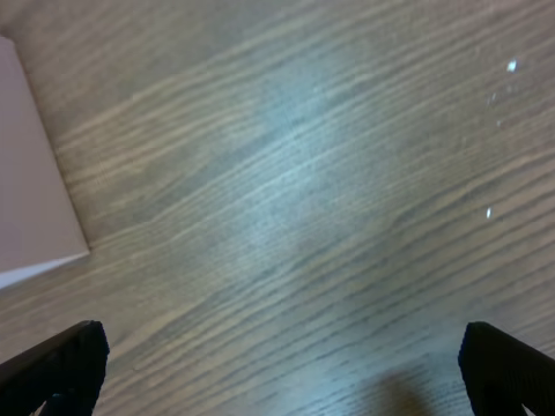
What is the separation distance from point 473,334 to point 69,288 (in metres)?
0.304

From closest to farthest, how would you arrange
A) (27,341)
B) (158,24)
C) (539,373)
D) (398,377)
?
1. (539,373)
2. (398,377)
3. (158,24)
4. (27,341)

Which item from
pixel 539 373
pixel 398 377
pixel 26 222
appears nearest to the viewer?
pixel 539 373

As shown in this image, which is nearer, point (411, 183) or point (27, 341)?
point (411, 183)

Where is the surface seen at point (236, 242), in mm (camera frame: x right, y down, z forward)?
(-30, 25, 279)

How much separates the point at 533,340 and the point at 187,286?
24.4 centimetres

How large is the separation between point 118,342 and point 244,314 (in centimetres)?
10.6

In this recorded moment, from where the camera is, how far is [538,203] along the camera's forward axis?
0.247 meters

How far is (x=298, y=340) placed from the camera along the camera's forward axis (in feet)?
0.899

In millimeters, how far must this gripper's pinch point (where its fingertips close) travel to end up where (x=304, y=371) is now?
199

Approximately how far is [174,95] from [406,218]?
0.193 m

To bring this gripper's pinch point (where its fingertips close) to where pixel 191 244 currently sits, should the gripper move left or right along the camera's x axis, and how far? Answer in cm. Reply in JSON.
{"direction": "left", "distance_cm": 6.5}

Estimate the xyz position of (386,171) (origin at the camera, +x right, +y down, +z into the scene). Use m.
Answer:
(0.076, -0.025, 0.261)

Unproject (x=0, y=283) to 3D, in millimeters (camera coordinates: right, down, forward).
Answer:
(-199, 54, 267)

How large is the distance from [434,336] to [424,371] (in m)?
0.026

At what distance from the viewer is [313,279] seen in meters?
0.271

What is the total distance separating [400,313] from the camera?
262mm

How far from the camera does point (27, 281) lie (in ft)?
1.008

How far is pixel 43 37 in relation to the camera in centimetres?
29.9

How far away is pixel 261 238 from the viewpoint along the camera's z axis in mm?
276

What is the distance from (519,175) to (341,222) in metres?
0.122

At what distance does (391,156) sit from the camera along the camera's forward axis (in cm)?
26.0

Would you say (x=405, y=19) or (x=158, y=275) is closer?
(x=405, y=19)

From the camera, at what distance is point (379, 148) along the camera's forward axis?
10.29 inches

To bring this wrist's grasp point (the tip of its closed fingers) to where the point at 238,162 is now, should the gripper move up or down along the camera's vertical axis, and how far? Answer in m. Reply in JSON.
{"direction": "up", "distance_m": 0.068}

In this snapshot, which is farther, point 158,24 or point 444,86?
point 158,24

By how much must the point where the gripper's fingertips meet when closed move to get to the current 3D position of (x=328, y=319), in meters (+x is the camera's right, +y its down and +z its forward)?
(0.037, 0.046, 0.175)
